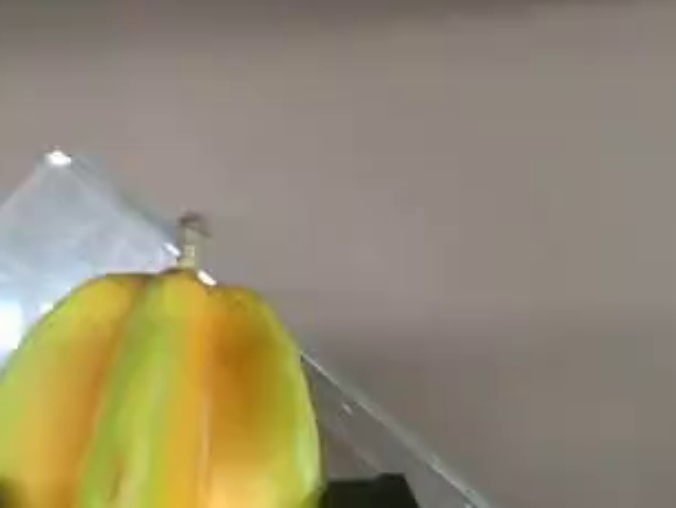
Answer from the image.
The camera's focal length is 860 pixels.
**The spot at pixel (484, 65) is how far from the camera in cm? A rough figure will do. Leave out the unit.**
38

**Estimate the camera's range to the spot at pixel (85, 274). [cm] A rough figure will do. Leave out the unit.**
20

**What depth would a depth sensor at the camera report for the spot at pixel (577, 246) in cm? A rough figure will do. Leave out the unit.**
38

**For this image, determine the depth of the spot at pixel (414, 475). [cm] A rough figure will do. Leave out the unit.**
36

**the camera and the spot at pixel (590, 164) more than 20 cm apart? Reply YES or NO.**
YES

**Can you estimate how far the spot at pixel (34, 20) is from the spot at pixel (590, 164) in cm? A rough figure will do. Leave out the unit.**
25

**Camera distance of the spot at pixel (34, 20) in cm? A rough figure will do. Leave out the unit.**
35

